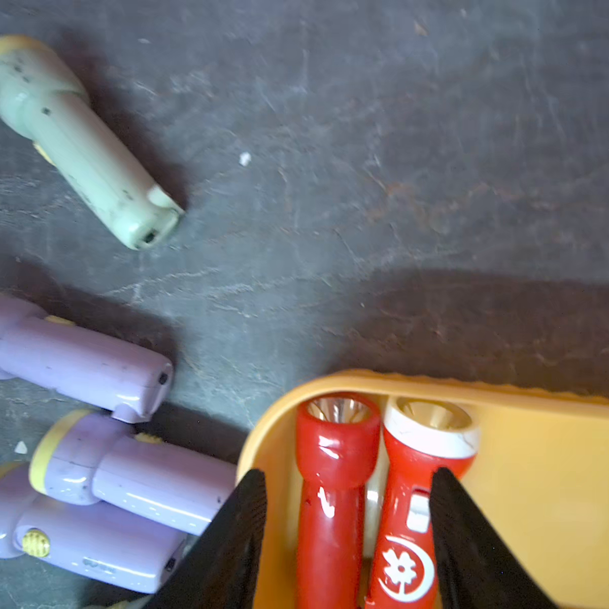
lateral delta fingertips to the red flashlight at <336, 426>
Left by 0.004 meters
What depth does the camera see the red flashlight at <336, 426> at?
Roughly 0.164 meters
